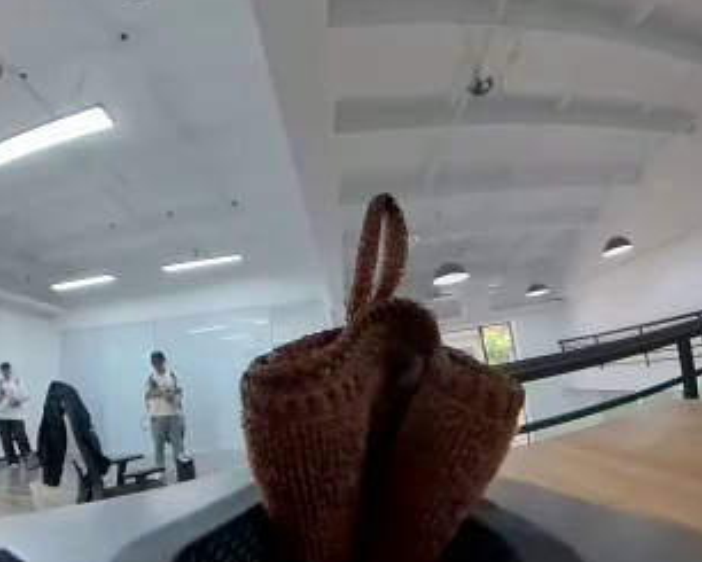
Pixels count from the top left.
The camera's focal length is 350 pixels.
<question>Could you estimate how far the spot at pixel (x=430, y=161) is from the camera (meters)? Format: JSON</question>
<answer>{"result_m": 4.71}</answer>
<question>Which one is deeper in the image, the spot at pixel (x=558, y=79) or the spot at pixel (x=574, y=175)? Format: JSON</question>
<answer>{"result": "spot at pixel (x=574, y=175)"}</answer>
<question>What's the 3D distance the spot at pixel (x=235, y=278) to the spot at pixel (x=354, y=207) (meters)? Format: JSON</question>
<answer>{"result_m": 2.82}</answer>
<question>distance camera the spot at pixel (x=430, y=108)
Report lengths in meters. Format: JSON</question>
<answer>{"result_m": 3.74}</answer>
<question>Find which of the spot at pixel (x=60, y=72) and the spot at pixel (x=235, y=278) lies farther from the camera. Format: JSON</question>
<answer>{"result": "spot at pixel (x=235, y=278)"}</answer>
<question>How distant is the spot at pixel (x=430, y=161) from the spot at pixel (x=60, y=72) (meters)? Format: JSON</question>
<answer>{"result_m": 4.40}</answer>
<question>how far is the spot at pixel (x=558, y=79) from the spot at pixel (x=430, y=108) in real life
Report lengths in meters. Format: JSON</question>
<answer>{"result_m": 1.51}</answer>
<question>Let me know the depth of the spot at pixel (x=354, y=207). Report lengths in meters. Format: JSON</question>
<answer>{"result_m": 5.44}</answer>
